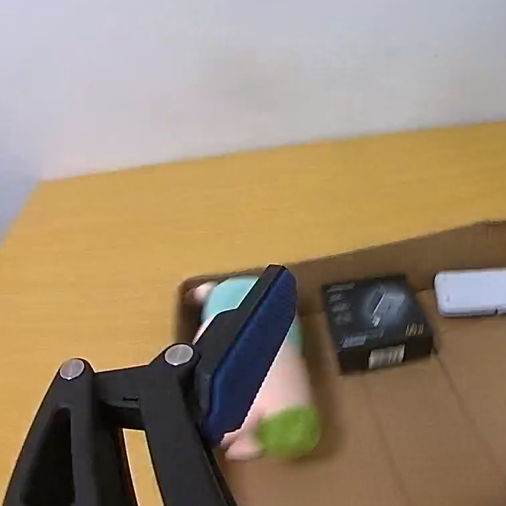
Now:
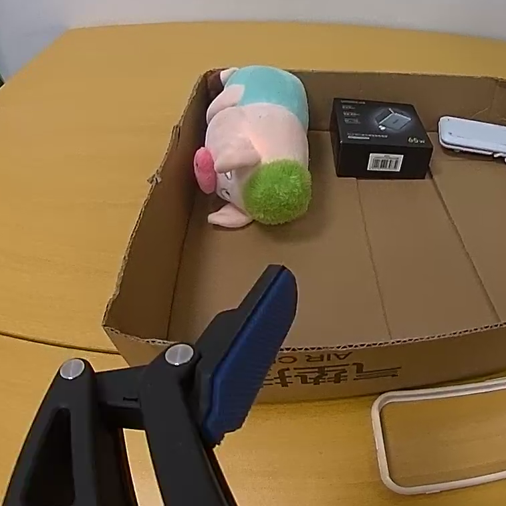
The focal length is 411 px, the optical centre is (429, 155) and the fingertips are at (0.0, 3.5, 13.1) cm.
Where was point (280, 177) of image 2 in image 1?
[288, 427]
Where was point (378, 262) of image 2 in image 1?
[399, 470]
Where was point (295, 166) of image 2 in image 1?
[299, 411]
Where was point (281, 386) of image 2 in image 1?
out of view
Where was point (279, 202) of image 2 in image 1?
[292, 447]
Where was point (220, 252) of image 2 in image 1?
[248, 484]
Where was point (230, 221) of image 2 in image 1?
[246, 453]
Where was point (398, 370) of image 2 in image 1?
out of view
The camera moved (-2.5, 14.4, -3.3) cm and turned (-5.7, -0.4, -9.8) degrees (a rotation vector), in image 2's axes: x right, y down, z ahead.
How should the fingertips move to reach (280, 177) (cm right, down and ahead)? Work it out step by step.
Same point in image 1: (288, 427)
Lens distortion: too large to triangulate
Depth by eye ≈ 30.3 cm
Right of the camera ≈ -11.5 cm
Down from the camera ≈ 1.7 cm
From the fingertips = (right, down, depth) - fingertips = (-11.5, 1.7, 30.3) - (0.0, 3.5, 13.1) = (-11.5, -1.8, 17.2) cm
Between the fingers? no
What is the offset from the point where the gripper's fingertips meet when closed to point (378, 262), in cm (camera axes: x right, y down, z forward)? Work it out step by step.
Same point in image 1: (399, 470)
Lens distortion: too large to triangulate
Depth by eye ≈ 33.7 cm
Right of the camera ≈ -4.3 cm
Down from the camera ≈ 9.0 cm
From the fingertips = (right, down, depth) - fingertips = (-4.3, 9.0, 33.7) - (0.0, 3.5, 13.1) = (-4.3, 5.5, 20.6) cm
Between the fingers? no
